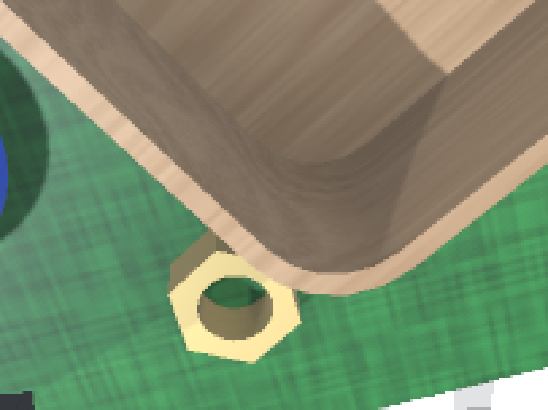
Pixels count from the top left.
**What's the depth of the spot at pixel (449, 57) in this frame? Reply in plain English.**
0.276 metres from the camera.

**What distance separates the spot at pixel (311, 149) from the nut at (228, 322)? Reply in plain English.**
Straight line: 0.055 metres.

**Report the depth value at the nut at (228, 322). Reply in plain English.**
Depth: 0.302 metres.

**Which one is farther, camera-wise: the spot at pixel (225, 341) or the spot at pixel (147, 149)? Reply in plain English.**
The more distant is the spot at pixel (225, 341).

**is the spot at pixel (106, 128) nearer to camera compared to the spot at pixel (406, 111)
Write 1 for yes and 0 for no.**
1

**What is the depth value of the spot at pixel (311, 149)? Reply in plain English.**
0.285 metres.

